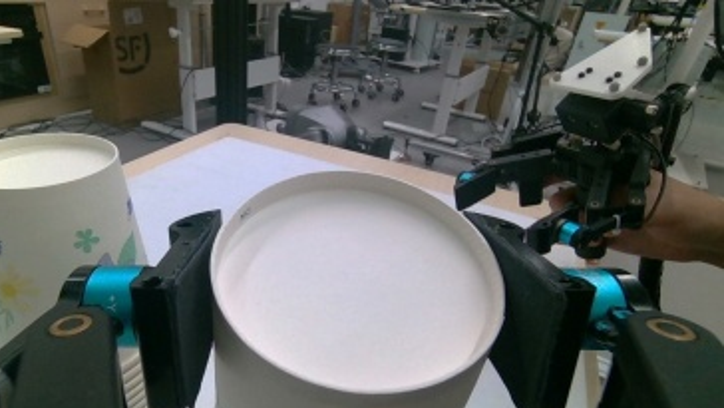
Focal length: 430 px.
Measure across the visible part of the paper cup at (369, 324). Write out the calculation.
Real span: about 5.3 cm
Endpoints: (215, 324), (500, 324)
Span in pixels = 500 - 215 = 285 px
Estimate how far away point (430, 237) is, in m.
0.099
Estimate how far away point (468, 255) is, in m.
0.095
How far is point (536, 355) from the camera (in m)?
0.079
